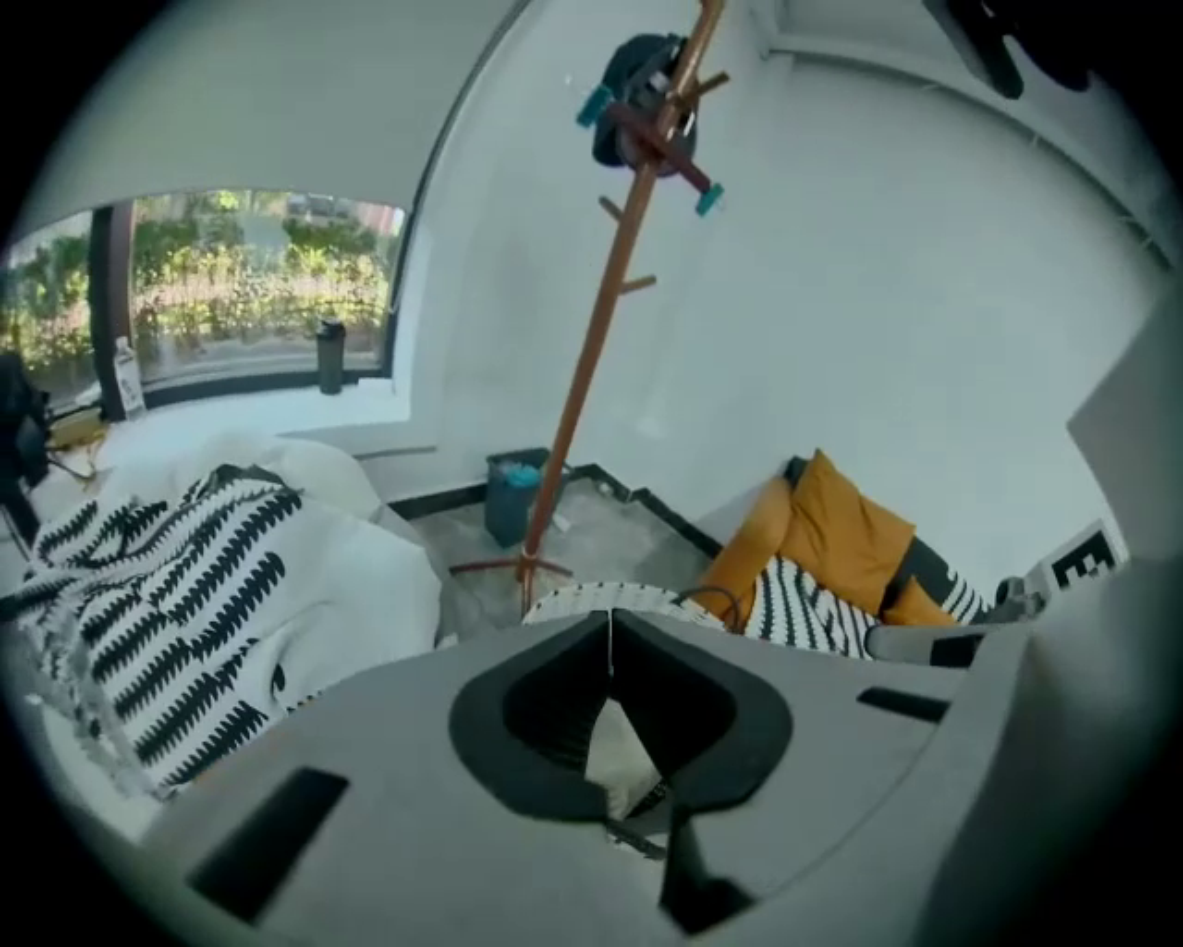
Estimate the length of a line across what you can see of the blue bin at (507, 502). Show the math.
Actual size ≈ 32.0 cm
Edges: (513, 545), (517, 452)
Size in the image = √((517 − 513)² + (545 − 452)²) = 93 px
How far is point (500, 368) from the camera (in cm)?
80.1
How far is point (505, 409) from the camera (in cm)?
90.1
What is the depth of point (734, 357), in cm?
105.6
